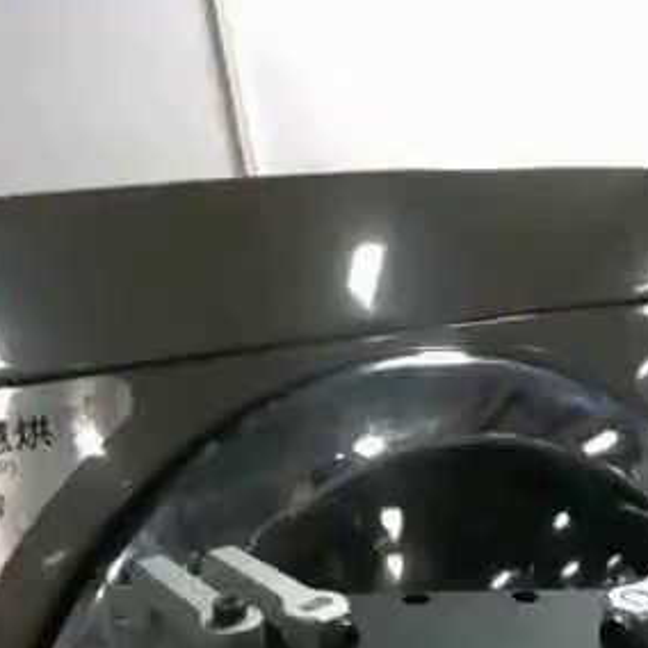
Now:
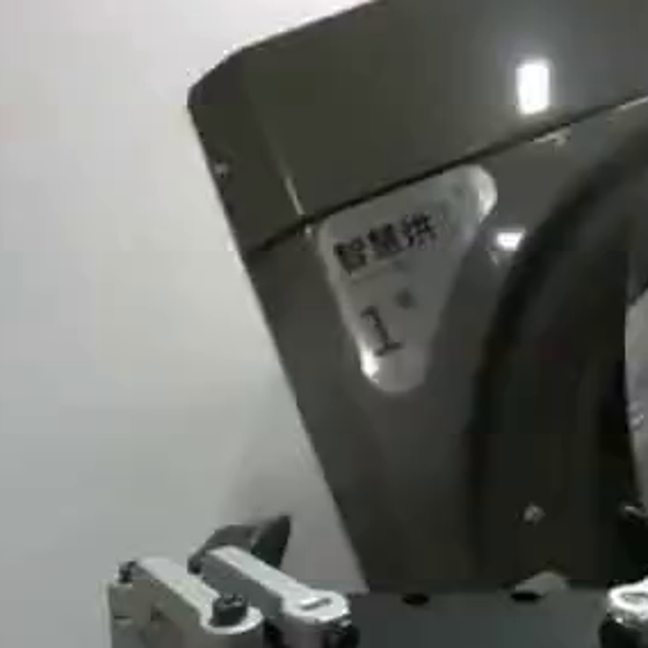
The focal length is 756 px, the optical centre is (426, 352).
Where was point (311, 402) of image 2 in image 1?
out of view
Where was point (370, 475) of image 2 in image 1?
out of view
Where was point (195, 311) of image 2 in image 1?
out of view
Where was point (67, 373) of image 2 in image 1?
out of view
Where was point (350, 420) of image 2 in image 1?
out of view
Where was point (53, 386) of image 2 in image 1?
out of view
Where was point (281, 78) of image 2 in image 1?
out of view
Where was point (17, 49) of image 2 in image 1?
out of view
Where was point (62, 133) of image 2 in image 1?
out of view
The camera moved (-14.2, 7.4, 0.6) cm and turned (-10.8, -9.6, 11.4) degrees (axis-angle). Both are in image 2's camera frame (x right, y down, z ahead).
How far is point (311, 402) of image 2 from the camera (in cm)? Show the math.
In image 1: out of view, so can't triangulate
Depth by eye ≈ 46.7 cm
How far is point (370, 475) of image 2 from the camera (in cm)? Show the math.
In image 1: out of view, so can't triangulate
Depth by eye ≈ 45.5 cm
